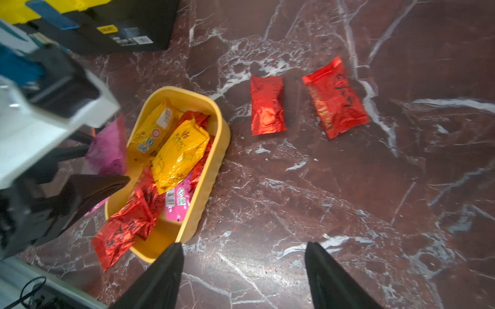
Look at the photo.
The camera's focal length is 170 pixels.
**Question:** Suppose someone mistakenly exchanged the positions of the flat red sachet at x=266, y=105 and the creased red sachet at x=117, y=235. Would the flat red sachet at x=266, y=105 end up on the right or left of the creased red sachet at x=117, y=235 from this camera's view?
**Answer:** left

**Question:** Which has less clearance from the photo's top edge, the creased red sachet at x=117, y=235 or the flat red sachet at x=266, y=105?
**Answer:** the flat red sachet

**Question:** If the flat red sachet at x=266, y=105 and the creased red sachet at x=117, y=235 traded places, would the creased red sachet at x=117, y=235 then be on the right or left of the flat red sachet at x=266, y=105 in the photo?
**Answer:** right

